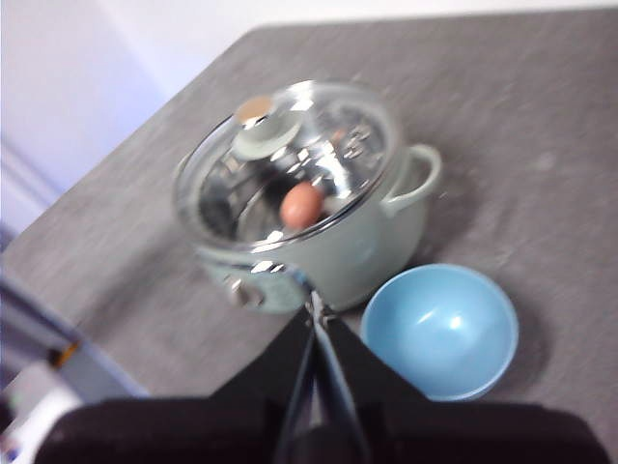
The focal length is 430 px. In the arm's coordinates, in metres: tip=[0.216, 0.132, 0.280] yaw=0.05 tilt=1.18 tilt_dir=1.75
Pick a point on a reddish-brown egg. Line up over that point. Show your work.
Reddish-brown egg: at (300, 206)
Spot straight below the gripper: below the picture
Error right in the picture ≈ -0.070 m
Error up in the picture ≈ 0.264 m
Picture right, in the arm's axes = (cos(yaw), sin(yaw)) = (cos(0.05), sin(0.05)) = (0.999, 0.050)
Picture up, in the arm's axes = (-sin(yaw), cos(yaw)) = (-0.050, 0.999)
Move = error right × picture right + error up × picture up = -0.070 × (0.999, 0.050) + 0.264 × (-0.050, 0.999) = (-0.083, 0.260) m
Target = tip + move = (0.216, 0.132) + (-0.083, 0.260) = (0.133, 0.392) m
Length of the move = √((-0.083)² + 0.260²) = 0.273 m
Already lined up (within 0.02 m)? 0.273 ≥ 0.02, so no
